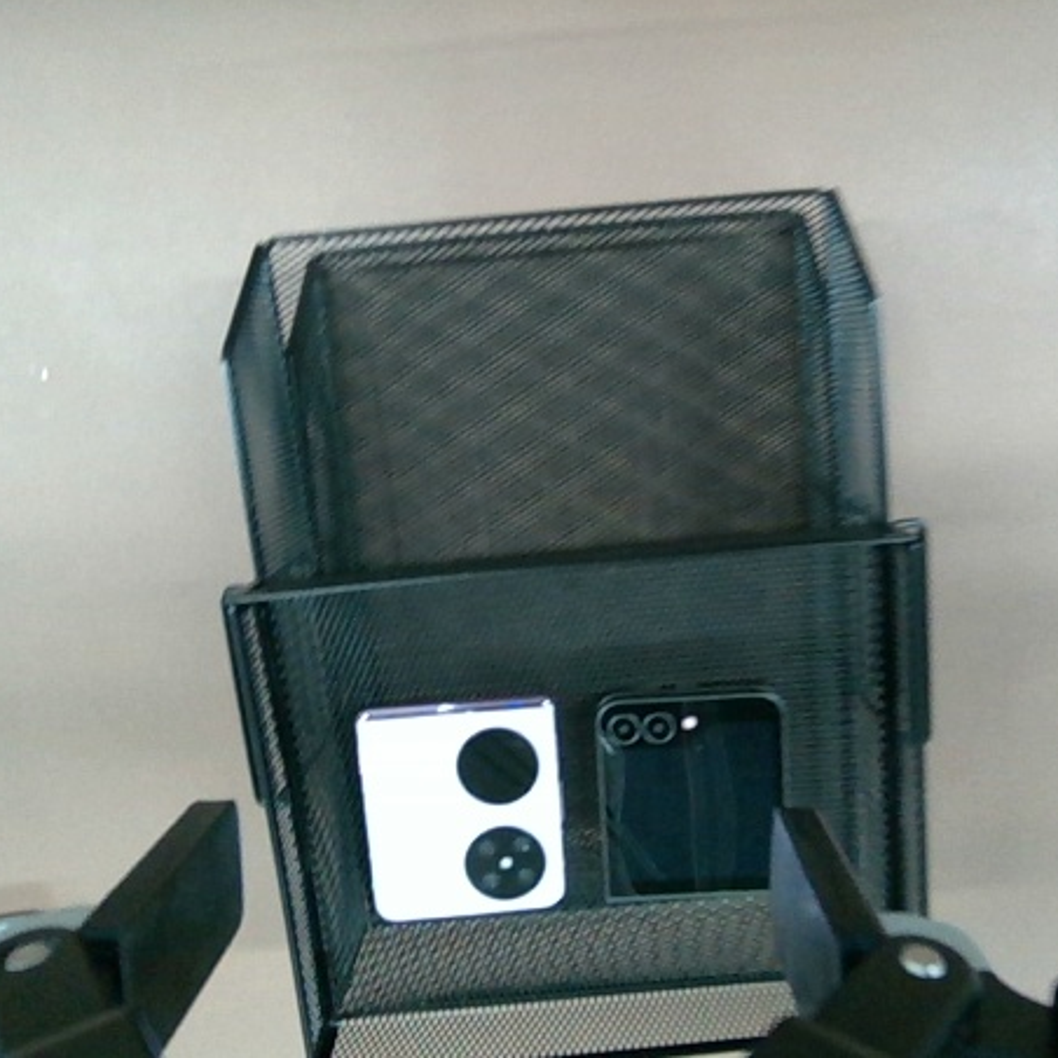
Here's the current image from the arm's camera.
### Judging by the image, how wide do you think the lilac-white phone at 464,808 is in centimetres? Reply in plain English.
To fit around the lilac-white phone at 464,808, the fingers should spread 7.6 cm.

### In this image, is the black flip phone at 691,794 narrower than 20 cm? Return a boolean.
True

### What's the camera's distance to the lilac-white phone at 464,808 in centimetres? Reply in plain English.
Judging by eye, the lilac-white phone at 464,808 is 34.3 cm from the camera.

